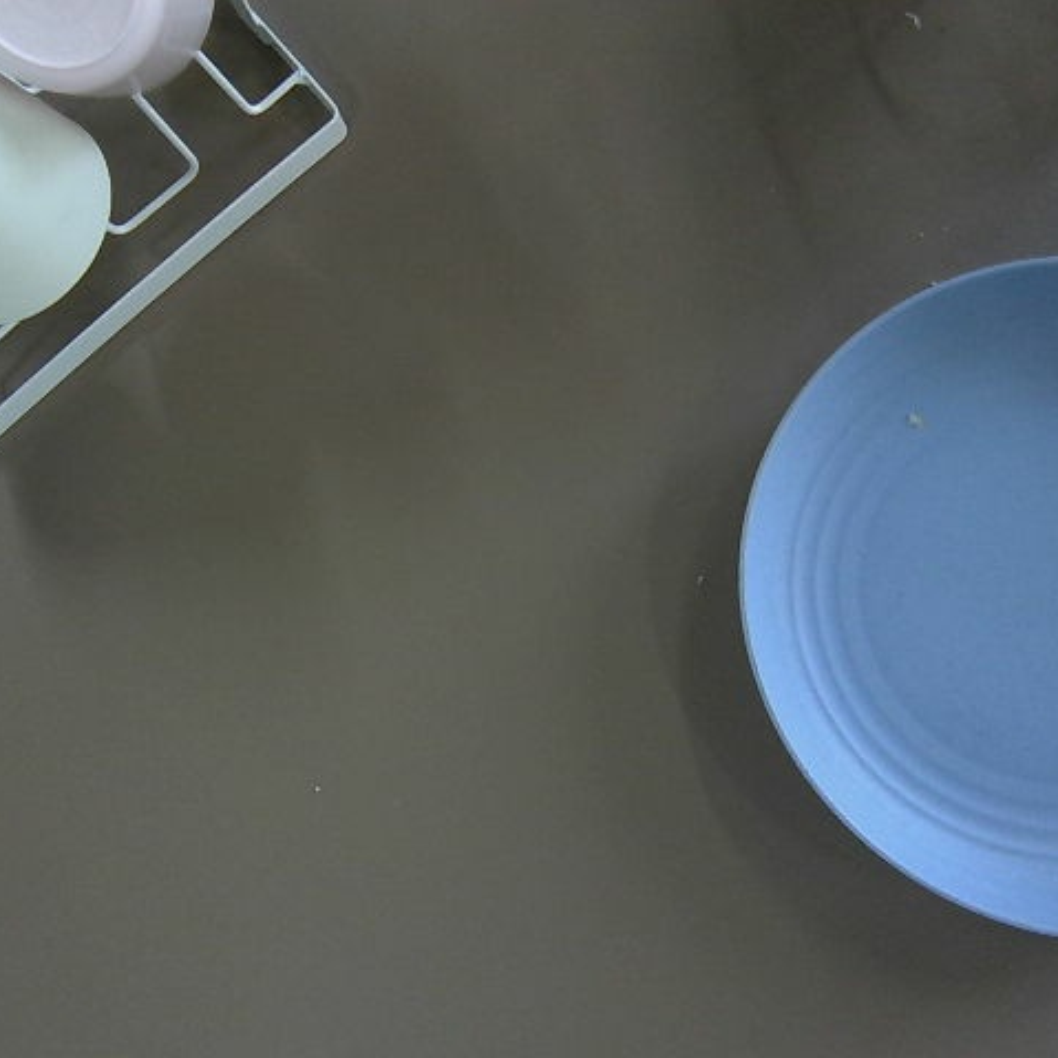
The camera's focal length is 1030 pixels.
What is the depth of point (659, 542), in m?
0.383
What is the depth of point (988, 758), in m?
0.353
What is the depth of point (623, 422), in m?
0.390
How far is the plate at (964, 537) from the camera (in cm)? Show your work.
Real size ~ 20.9 cm
Edge pixels: (964, 277), (964, 904)
Apparent size = 904 - 277 = 627 px
Depth = focal length * real size / apparent size = 1030 * 20.9 / 627 = 34.3 cm
